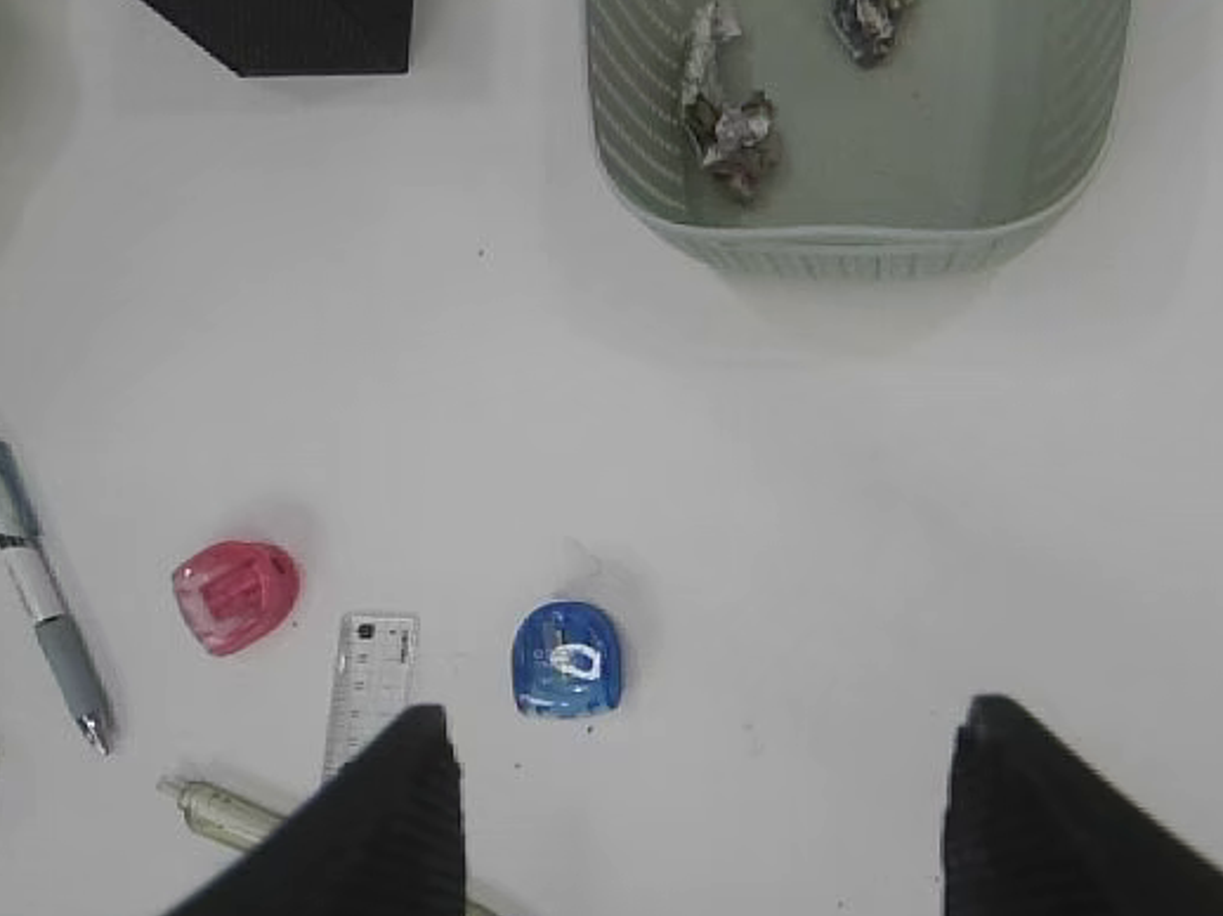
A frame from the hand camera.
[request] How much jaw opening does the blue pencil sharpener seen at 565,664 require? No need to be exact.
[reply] 4cm.
